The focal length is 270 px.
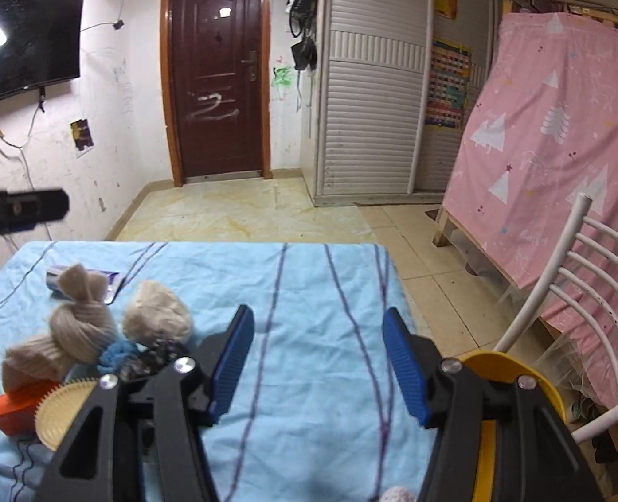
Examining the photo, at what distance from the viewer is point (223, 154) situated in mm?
2231

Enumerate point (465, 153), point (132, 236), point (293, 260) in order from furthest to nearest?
point (132, 236)
point (465, 153)
point (293, 260)

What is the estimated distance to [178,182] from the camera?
223.0cm

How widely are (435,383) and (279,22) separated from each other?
2.386 meters

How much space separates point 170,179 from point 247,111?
0.935 m

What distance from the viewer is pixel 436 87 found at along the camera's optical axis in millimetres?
1549

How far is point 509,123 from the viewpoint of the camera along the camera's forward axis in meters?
0.931

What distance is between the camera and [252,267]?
0.258 metres

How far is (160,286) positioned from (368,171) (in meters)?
1.847

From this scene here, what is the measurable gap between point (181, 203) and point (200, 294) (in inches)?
80.68

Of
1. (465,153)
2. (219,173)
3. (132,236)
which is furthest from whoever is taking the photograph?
(219,173)

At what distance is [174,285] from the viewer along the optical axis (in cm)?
23.7

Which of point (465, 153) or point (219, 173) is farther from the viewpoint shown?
point (219, 173)

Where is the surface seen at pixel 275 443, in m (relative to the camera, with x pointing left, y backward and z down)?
(0.020, -0.132, 0.114)

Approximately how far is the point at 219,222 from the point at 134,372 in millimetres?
1758

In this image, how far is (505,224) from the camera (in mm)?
1014

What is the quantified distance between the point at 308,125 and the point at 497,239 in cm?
145.2

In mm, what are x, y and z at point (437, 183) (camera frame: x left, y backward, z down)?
(-1064, -2038, -562)

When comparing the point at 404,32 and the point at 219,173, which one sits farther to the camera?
the point at 219,173

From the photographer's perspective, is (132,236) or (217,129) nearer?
(132,236)

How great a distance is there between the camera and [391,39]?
4.237 ft

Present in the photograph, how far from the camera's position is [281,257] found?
0.273 metres

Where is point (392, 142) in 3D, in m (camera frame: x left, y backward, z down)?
(-0.579, -1.738, -0.758)
